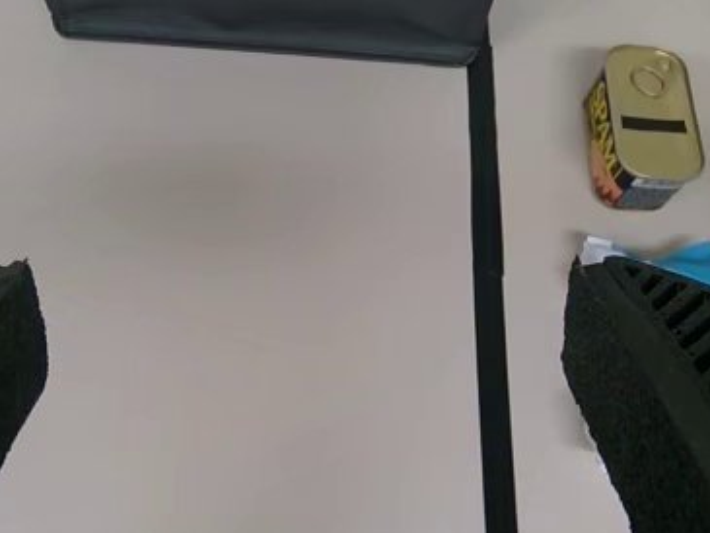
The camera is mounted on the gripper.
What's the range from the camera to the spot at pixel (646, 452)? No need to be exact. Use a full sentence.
The estimated depth of the spot at pixel (646, 452) from the camera is 86 millimeters.
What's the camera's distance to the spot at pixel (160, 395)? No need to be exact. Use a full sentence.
From the viewpoint of this photo, the spot at pixel (160, 395) is 433 millimeters away.
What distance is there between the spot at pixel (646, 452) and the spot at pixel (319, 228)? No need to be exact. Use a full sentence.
A string stretched from the spot at pixel (646, 452) to the spot at pixel (319, 228) would measure 398 millimeters.
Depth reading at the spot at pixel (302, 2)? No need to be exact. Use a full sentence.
The range from the camera to the spot at pixel (302, 2) is 486 millimeters.
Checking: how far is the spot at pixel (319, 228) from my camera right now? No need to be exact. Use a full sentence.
From where the picture was taken, the spot at pixel (319, 228) is about 478 millimeters away.
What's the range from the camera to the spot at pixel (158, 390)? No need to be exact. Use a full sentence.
The camera is separated from the spot at pixel (158, 390) by 433 millimeters.
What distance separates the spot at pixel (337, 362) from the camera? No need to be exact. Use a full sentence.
Measured from the camera, the spot at pixel (337, 362) is 447 millimeters away.
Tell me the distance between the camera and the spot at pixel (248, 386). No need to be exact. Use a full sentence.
The depth of the spot at pixel (248, 386) is 438 millimeters.
